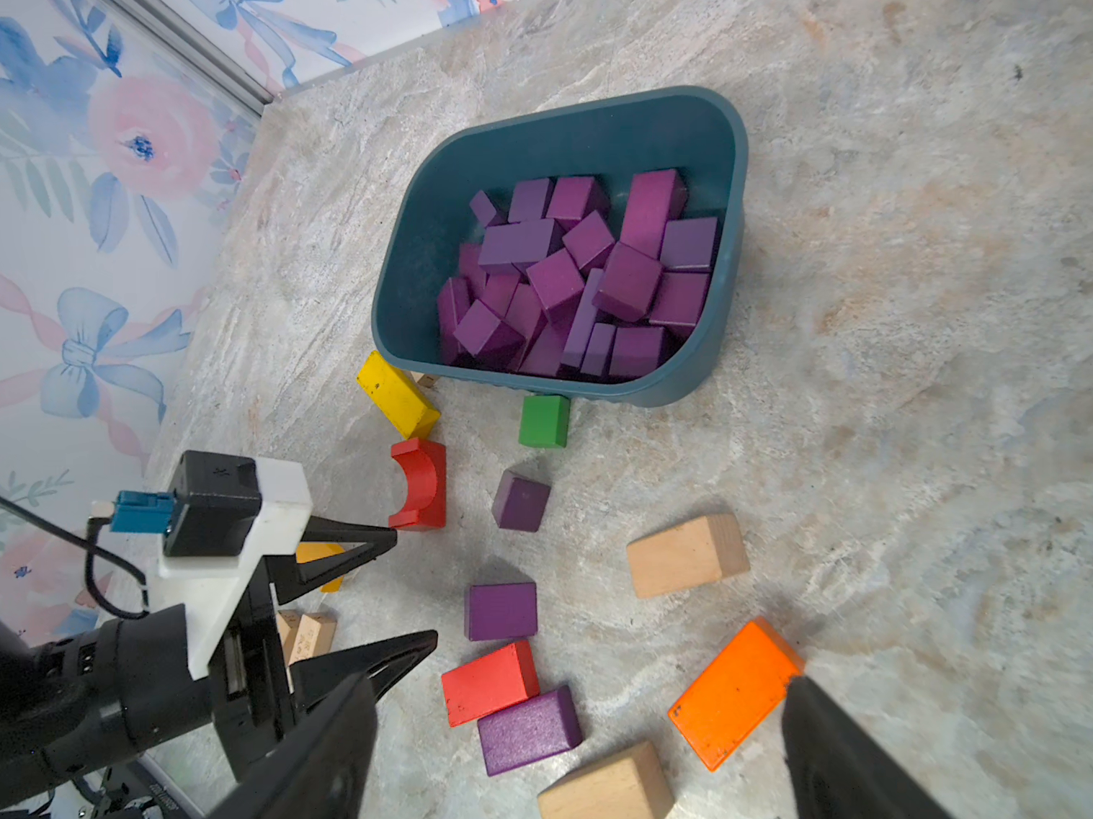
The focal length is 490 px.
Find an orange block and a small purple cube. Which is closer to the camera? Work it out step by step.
Orange block: at (738, 688), depth ≈ 22.9 cm
Small purple cube: at (527, 733), depth ≈ 28.5 cm
Depths: 22.9 < 28.5
Closer to the camera: orange block
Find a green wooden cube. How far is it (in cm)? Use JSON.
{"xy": [545, 409], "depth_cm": 33.0}
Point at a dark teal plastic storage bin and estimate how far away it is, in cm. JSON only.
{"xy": [675, 127], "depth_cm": 27.2}
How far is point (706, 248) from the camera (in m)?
0.28
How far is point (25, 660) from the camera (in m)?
0.21
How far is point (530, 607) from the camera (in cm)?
31.6
